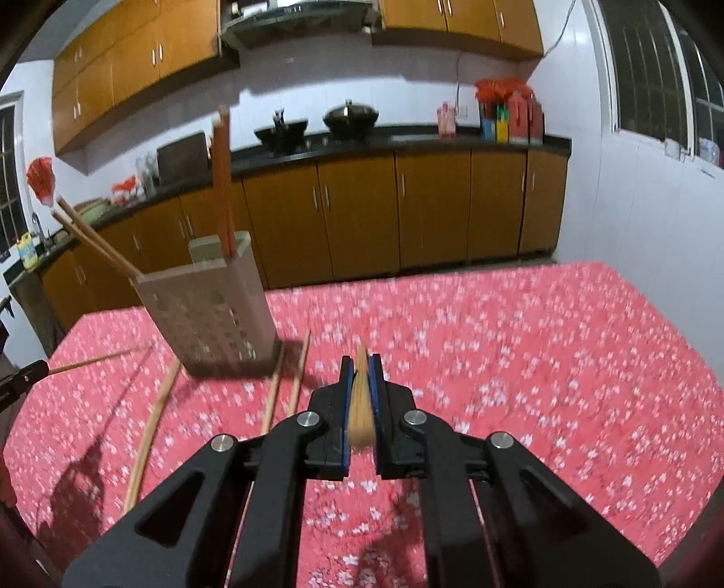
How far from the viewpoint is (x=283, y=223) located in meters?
1.360

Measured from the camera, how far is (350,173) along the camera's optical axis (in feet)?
4.143

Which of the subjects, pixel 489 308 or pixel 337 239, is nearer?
pixel 489 308

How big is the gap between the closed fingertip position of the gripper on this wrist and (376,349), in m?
0.188

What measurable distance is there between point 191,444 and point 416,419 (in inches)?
10.18

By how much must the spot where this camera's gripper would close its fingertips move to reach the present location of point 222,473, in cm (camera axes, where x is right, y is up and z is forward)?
(-3.3, -0.5, -8.1)

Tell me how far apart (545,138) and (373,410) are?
2133mm

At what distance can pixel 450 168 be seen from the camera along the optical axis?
1.290m

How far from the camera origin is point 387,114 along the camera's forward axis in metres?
1.586

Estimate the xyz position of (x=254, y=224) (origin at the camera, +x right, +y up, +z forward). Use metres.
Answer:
(-0.552, 0.359, 1.337)

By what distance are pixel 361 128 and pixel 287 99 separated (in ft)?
2.000

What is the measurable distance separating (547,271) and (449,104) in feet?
5.444

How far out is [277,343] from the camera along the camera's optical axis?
1.033 ft

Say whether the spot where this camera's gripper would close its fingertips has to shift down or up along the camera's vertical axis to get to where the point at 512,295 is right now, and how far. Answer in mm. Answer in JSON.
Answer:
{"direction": "up", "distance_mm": 34}

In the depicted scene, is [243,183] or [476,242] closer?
[243,183]

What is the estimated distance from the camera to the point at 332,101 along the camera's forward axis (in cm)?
150.5

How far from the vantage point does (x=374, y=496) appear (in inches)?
6.84

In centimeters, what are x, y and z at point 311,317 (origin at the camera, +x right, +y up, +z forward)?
(-6.8, -3.2, 37.3)

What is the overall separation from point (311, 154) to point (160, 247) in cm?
102.3

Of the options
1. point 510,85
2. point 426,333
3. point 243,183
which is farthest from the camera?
point 510,85

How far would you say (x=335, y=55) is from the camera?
1.323 metres

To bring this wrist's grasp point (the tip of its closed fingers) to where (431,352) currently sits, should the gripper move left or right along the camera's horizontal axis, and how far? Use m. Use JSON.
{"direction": "right", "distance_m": 0.077}

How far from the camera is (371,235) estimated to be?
1.455 meters

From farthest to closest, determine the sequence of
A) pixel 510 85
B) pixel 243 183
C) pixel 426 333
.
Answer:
pixel 510 85 > pixel 243 183 > pixel 426 333

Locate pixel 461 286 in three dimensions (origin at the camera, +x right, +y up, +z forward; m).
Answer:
(0.151, 0.010, 0.404)

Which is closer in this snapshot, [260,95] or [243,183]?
[243,183]

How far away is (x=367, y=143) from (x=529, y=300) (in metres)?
1.264
